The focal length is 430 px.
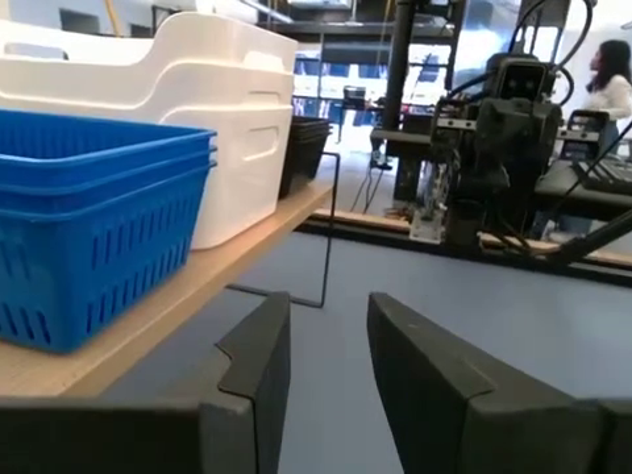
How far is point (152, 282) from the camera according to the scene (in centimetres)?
19.1

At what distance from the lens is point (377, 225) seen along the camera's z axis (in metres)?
0.79

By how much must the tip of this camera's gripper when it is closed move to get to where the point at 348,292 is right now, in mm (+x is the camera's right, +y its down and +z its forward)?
(38, 52, 443)

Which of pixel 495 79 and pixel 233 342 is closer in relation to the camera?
pixel 233 342

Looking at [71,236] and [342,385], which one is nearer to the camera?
[71,236]

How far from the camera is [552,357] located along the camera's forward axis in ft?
1.49

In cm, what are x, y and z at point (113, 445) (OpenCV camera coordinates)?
(-1.7, 1.8, 3.4)

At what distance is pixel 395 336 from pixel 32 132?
24.7 centimetres

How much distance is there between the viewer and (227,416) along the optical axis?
5.1 cm

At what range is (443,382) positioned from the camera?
64 mm

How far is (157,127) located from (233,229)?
0.283 feet

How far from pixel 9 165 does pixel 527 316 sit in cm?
55.5

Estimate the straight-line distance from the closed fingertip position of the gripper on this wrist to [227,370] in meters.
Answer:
0.05

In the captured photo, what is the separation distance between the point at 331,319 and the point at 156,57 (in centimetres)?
34.6

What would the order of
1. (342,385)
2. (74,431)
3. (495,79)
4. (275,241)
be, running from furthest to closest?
(495,79) > (342,385) > (275,241) > (74,431)

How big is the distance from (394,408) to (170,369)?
334mm

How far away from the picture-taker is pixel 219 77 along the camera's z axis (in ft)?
0.72

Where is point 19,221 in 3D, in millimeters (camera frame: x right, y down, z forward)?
(-89, -5, 120)

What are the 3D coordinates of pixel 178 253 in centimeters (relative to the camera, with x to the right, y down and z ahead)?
(-6.9, 0.8, 20.9)

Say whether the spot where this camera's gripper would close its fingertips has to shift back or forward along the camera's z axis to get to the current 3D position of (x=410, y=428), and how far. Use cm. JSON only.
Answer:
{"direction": "back", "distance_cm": 3.1}

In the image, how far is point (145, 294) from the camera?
193 mm

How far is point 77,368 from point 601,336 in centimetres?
54.9

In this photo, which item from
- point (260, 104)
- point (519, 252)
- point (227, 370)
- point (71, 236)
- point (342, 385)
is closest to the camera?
point (227, 370)

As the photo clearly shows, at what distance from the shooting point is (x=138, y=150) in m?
0.15

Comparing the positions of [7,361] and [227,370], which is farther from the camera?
[7,361]

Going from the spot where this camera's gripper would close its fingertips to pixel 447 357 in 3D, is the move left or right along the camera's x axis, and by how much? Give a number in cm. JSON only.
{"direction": "right", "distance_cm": 1.9}

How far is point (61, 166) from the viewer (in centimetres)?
11.5
